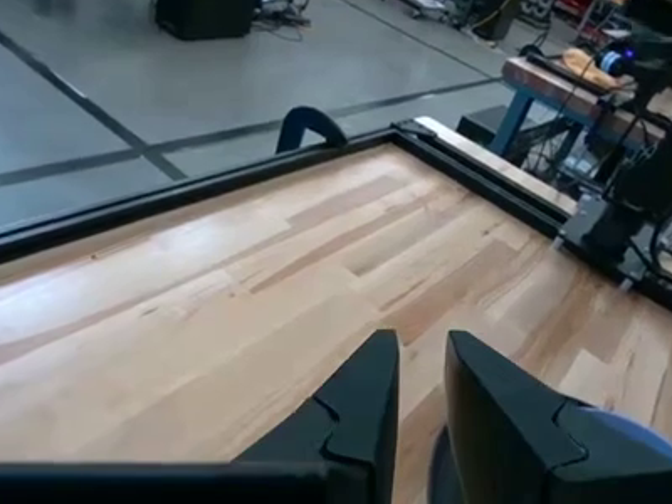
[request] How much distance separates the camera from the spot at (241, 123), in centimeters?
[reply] approx. 296.1 cm
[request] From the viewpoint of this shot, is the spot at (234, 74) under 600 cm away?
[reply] yes
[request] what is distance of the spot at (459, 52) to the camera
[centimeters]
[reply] approx. 527.4 cm
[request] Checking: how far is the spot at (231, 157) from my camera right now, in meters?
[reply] approx. 2.648 m
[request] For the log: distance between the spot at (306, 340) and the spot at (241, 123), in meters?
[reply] approx. 2.631 m
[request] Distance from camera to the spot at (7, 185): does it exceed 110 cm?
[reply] yes
